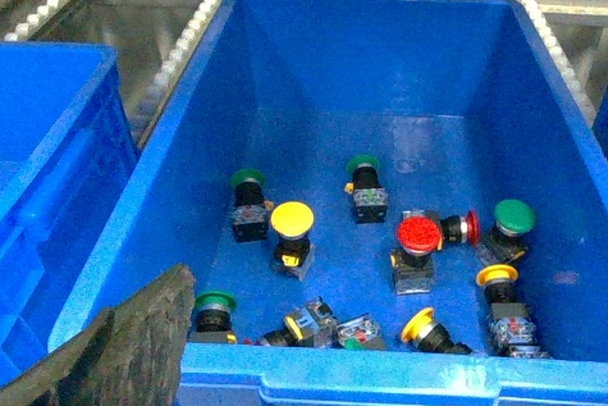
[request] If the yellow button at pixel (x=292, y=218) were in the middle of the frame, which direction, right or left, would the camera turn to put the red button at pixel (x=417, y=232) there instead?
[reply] right
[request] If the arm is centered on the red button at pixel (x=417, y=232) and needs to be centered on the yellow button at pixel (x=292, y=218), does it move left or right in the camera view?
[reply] left
